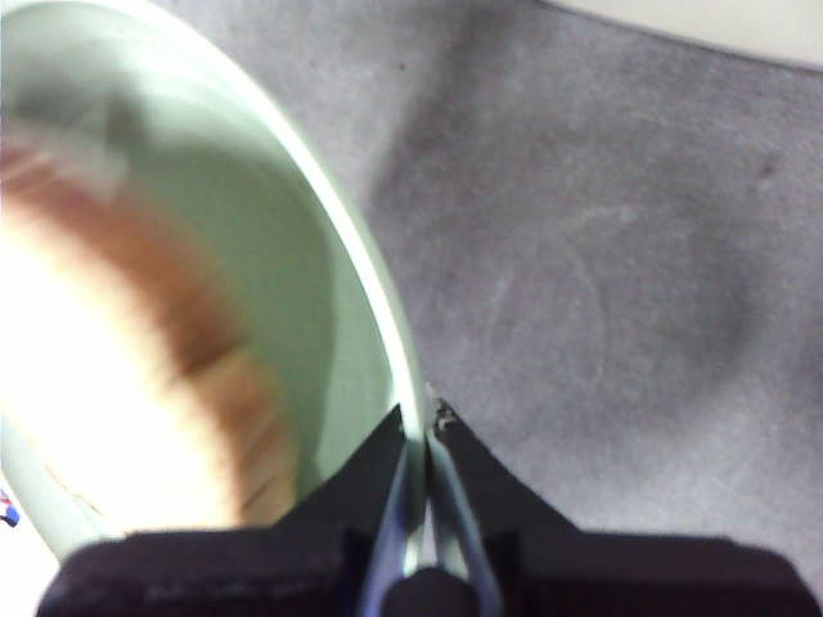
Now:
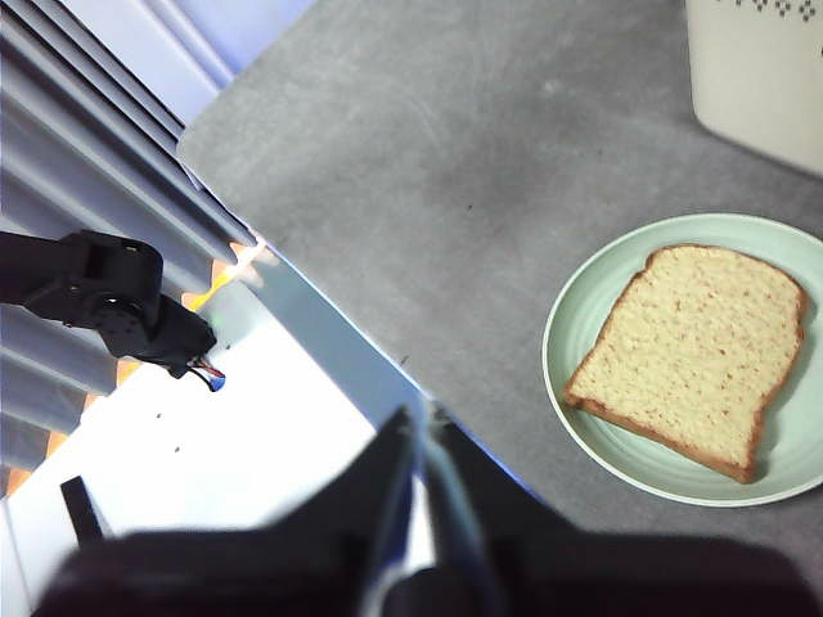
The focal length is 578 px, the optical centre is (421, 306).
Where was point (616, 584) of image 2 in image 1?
on the gripper
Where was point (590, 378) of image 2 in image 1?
hidden
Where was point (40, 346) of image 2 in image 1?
out of view
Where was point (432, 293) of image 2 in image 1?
hidden
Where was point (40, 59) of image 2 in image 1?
out of view
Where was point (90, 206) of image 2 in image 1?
out of view
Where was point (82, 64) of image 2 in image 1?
out of view
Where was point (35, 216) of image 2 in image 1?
out of view
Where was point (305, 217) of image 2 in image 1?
hidden
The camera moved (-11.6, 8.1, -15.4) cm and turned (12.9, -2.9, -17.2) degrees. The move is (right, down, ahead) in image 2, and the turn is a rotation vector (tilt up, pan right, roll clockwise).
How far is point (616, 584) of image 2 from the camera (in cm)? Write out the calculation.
Match in image 1: it moves with the camera, so can't triangulate
Depth ≈ 5.3 cm
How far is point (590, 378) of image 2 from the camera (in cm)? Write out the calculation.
Match in image 1: hidden, so can't triangulate
Depth ≈ 37.9 cm
